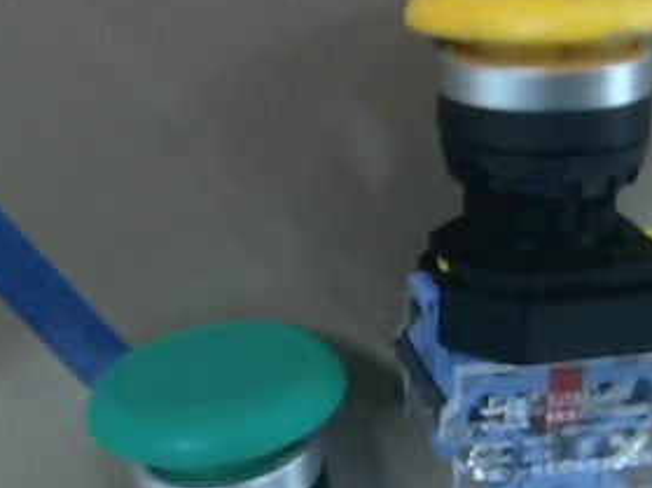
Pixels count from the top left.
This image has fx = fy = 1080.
If the photo is cropped starting at the lower edge, would the green-capped button located at x=213, y=398 be removed before the yellow button located at x=531, y=3? Return JSON.
Answer:
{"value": "yes"}
To push the green-capped button located at x=213, y=398 toward the yellow button located at x=531, y=3, should I put my hand on the left or right side of the green-capped button located at x=213, y=398, as seen from the camera? Return JSON.
Answer:
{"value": "left"}
From the camera's view, which side of the green-capped button located at x=213, y=398 should you push, right or left, to slide it toward the yellow button located at x=531, y=3? Return JSON.
Answer:
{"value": "left"}
